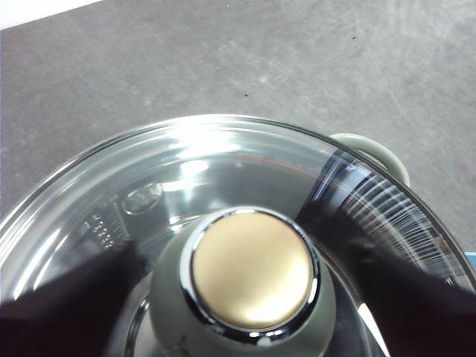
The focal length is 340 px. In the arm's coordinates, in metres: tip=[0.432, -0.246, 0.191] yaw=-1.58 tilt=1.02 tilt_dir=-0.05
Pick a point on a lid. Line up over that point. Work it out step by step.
Lid: at (139, 186)
Where the gripper would land: (243, 247)
Error right in the picture ≈ -0.059 m
Error up in the picture ≈ 0.059 m
Picture right, in the arm's axes = (cos(yaw), sin(yaw)) = (cos(-1.58), sin(-1.58)) = (-0.009, -1.000)
Picture up, in the arm's axes = (-sin(yaw), cos(yaw)) = (1.000, -0.009)
Move = error right * picture right + error up * picture up = -0.059 * (-0.009, -1.000) + 0.059 * (1.000, -0.009) = (0.060, 0.058) m
Goal = tip + move = (0.432, -0.246) + (0.060, 0.058) = (0.492, -0.188) m
Distance to move = sqrt(0.060^2 + 0.058^2) = 0.083 m
Lined up before the move (within 0.02 m)? 0.083 >= 0.02, so no
